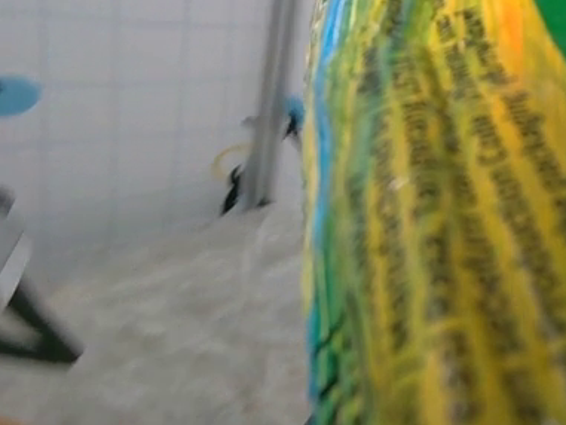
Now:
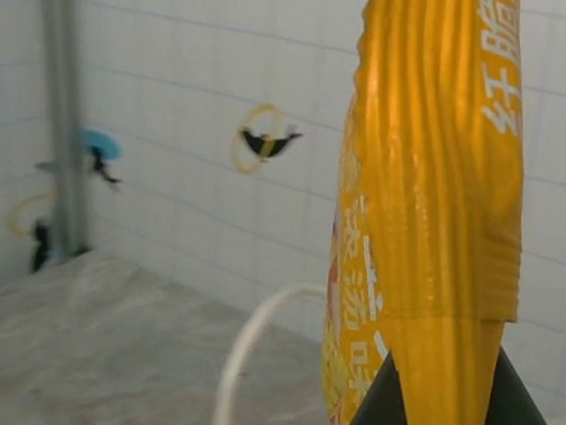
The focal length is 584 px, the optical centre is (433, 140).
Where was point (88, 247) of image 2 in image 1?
[271, 200]
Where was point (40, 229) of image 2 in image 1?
[235, 176]
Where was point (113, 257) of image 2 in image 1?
[289, 212]
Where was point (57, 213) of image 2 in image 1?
[250, 164]
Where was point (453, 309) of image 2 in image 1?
moved
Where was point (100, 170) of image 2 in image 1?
[292, 132]
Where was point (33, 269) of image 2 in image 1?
[224, 211]
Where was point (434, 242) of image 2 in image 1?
moved
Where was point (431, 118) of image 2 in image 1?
moved
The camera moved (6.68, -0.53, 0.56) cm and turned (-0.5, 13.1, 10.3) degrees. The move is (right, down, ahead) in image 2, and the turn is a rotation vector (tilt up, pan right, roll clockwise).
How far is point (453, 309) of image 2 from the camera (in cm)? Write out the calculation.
Same point in image 1: it moved, so can't triangulate
Estimated depth ≈ 6.6 cm
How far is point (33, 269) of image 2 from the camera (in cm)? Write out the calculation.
Same point in image 1: (224, 211)
Lens distortion: too large to triangulate
Estimated depth ≈ 87.2 cm
